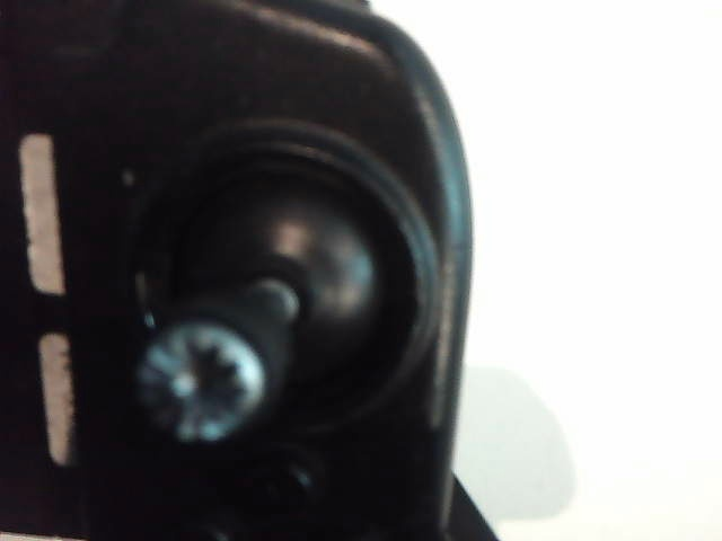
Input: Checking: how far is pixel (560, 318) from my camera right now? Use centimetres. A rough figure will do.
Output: 10 cm
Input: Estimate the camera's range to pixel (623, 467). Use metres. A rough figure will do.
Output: 0.11 m
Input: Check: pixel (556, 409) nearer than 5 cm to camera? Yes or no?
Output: no
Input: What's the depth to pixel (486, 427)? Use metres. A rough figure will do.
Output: 0.11 m
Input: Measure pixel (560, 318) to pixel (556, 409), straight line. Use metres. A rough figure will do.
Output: 0.02 m
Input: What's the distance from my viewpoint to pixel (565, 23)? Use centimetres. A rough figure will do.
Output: 8 cm
